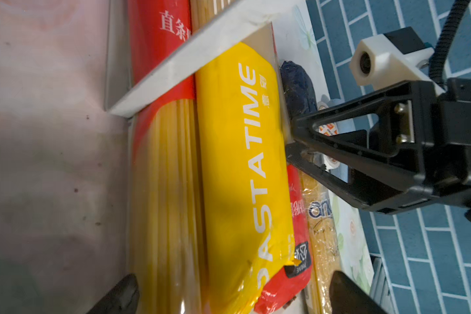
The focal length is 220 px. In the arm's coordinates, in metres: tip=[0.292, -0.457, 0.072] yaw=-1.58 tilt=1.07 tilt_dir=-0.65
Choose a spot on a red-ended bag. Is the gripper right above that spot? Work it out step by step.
Red-ended bag: at (290, 280)
Spot straight below the gripper: (220, 272)
Gap right in the image ≈ 0.090 m
Gap up in the image ≈ -0.018 m
Image right, in the arm's axes = (cos(yaw), sin(yaw)) = (cos(-1.58), sin(-1.58)) = (-0.009, -1.000)
Image up, in the arm's axes = (-sin(yaw), cos(yaw)) = (1.000, -0.009)
Move = gap right × image right + gap up × image up = 0.090 × (-0.009, -1.000) + (-0.018) × (1.000, -0.009) = (-0.019, -0.090) m
Goal = tip + move = (0.292, -0.457) + (-0.019, -0.090) = (0.273, -0.547) m
Length of the move = √((-0.019)² + (-0.090)²) = 0.092 m
Lined up (within 0.02 m)? 0.092 ≥ 0.02, so no
